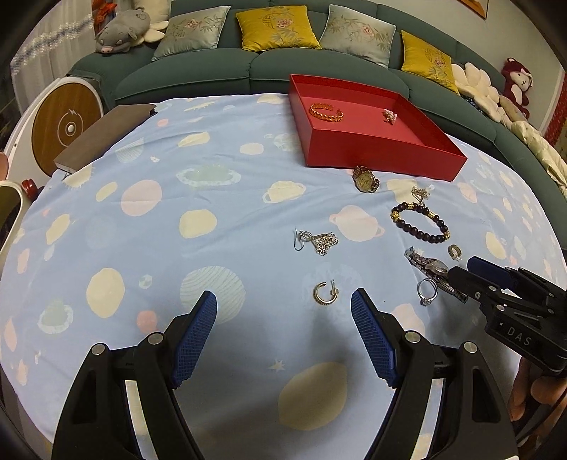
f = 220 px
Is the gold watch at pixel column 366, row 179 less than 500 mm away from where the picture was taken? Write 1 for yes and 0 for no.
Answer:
1
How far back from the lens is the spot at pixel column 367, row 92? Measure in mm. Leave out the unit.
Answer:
355
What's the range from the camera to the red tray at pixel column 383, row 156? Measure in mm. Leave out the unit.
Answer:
225
